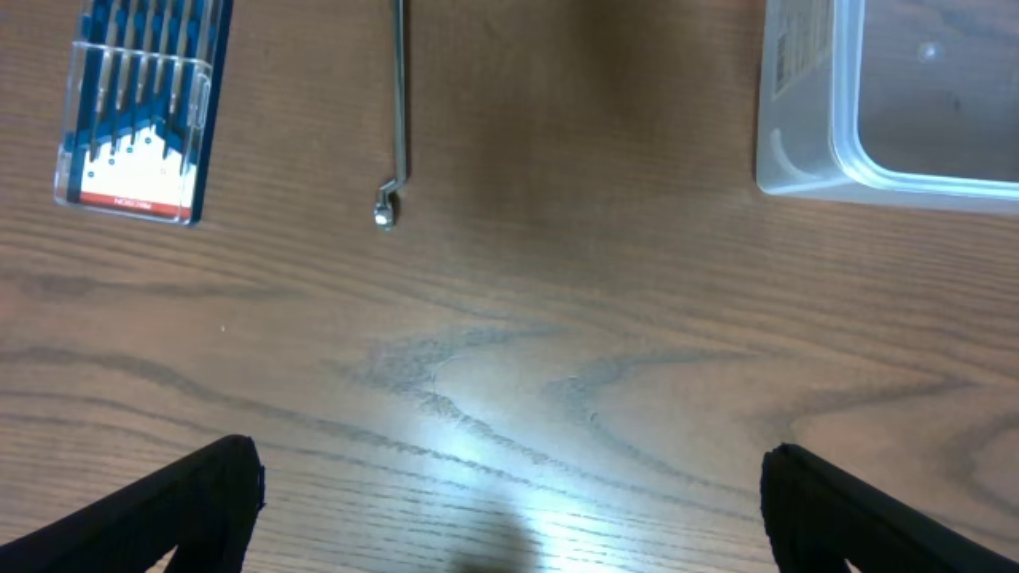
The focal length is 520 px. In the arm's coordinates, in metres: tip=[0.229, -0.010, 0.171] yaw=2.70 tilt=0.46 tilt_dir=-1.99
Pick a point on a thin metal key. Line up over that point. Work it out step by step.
Thin metal key: pixel (390, 190)
Where the gripper would land: (516, 350)
Gap right in the picture ≈ -0.068 m
Gap up in the picture ≈ 0.085 m
Picture right, in the arm's axes = (cos(yaw), sin(yaw)) = (cos(2.70), sin(2.70)) = (-0.904, 0.427)
Picture up, in the arm's axes = (-sin(yaw), cos(yaw)) = (-0.427, -0.904)
Move = gap right × picture right + gap up × picture up = -0.068 × (-0.904, 0.427) + 0.085 × (-0.427, -0.904) = (0.025, -0.106) m
Target = tip + move = (0.229, -0.010) + (0.025, -0.106) = (0.254, -0.116) m
Distance to move = √(0.025² + (-0.106)²) = 0.109 m
Already lined up (within 0.02 m)? 0.109 ≥ 0.02, so no
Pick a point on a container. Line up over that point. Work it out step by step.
Container: pixel (889, 113)
Where the gripper would land: (516, 350)
Gap right in the picture ≈ 0.195 m
Gap up in the picture ≈ 0.126 m
Picture right, in the arm's axes = (cos(yaw), sin(yaw)) = (cos(2.70), sin(2.70)) = (-0.904, 0.427)
Picture up, in the arm's axes = (-sin(yaw), cos(yaw)) = (-0.427, -0.904)
Move = gap right × picture right + gap up × picture up = 0.195 × (-0.904, 0.427) + 0.126 × (-0.427, -0.904) = (-0.230, -0.031) m
Target = tip + move = (0.229, -0.010) + (-0.230, -0.031) = (-0.001, -0.041) m
Distance to move = √((-0.230)² + (-0.031)²) = 0.232 m
Already lined up (within 0.02 m)? 0.232 ≥ 0.02, so no
